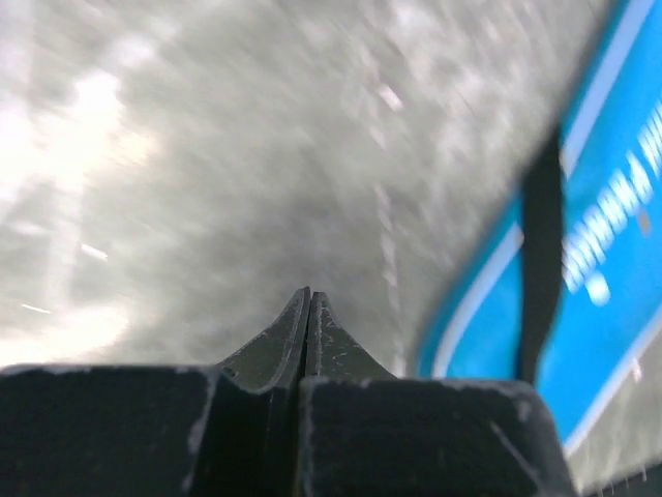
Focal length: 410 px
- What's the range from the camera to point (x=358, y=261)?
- 19 centimeters
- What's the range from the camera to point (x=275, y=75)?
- 17 centimeters
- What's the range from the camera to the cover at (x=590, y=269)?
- 19 centimeters
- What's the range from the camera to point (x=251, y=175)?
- 17 centimeters
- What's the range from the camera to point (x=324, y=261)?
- 19 centimeters
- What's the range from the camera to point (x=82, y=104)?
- 15 centimeters
